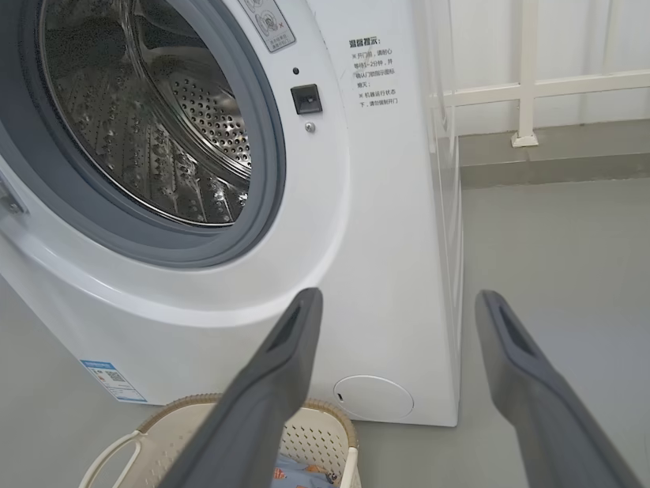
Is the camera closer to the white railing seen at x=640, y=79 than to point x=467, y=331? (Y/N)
N
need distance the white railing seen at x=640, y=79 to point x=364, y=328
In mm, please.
approx 992mm
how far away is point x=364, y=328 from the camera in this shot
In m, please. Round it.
I'd estimate 0.42m.
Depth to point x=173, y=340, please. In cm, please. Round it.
54cm, roughly.
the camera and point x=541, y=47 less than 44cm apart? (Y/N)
N
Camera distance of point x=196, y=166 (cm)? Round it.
Maybe 71cm.
